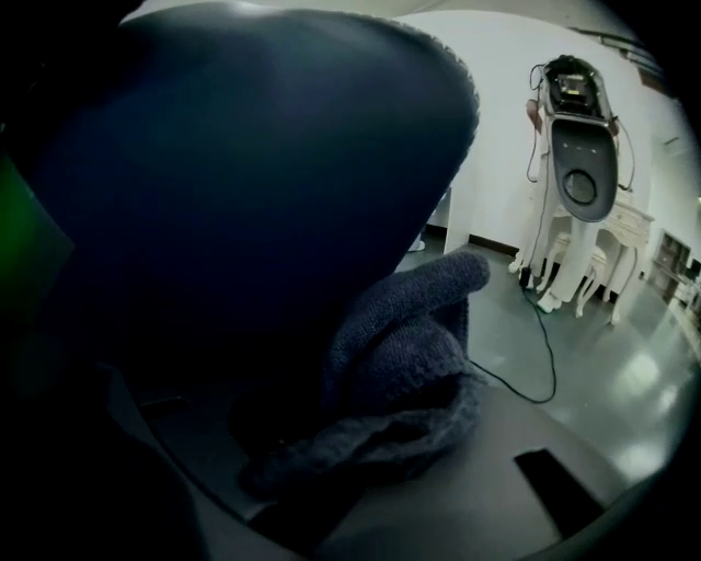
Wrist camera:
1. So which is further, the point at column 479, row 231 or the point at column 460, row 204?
point at column 479, row 231
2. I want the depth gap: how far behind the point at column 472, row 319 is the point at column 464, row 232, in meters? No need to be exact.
0.8
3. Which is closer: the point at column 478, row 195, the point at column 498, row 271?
point at column 498, row 271
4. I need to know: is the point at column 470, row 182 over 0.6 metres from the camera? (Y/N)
Y.
